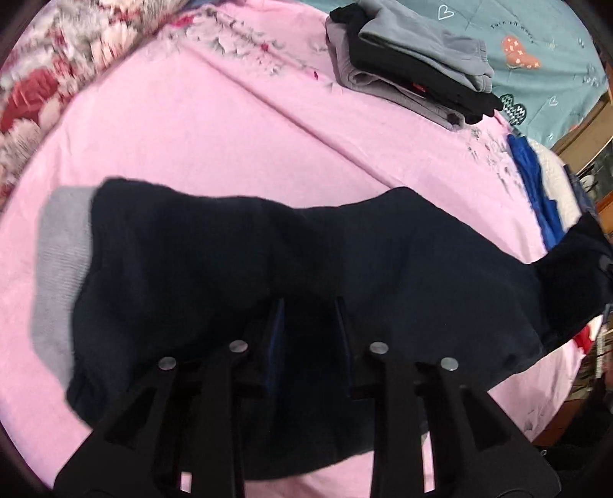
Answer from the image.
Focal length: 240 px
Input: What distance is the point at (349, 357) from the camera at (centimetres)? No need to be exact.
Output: Approximately 7 centimetres
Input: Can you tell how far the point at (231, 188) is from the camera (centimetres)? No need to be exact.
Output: Approximately 15 centimetres
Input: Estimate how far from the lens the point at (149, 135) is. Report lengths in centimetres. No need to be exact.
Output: Approximately 15 centimetres
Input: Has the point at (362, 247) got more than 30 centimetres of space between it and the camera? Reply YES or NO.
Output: NO
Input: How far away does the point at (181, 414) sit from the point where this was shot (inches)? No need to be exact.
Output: Approximately 2 inches
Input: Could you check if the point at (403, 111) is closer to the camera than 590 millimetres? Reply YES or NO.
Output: YES
